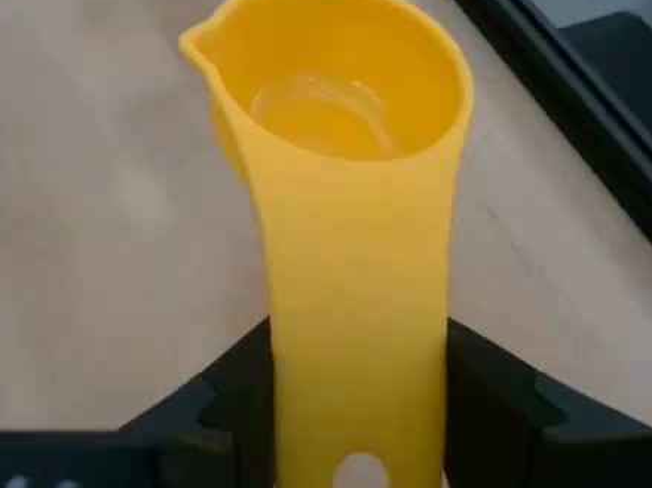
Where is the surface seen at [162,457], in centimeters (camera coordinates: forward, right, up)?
(3.7, -1.3, -1.7)

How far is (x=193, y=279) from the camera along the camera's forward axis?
17.5 cm

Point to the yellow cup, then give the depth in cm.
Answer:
(333,114), 13.8 cm

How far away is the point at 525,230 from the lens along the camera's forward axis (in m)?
0.212

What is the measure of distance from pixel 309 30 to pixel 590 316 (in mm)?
157

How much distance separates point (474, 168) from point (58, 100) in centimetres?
18.4

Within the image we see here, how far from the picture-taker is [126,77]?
0.209 m

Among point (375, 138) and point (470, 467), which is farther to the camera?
point (375, 138)

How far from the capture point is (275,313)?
0.276 ft

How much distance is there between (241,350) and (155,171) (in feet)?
0.427

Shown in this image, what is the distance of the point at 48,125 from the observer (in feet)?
0.627

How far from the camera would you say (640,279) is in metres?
0.212

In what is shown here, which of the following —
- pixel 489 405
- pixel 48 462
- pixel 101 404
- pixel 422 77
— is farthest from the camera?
pixel 101 404

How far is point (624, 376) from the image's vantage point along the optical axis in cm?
19.0

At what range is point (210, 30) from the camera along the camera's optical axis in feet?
0.362

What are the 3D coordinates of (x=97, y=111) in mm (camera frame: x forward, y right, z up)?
(198, -97, 56)

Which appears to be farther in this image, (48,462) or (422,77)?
(422,77)

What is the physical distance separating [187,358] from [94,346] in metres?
0.032
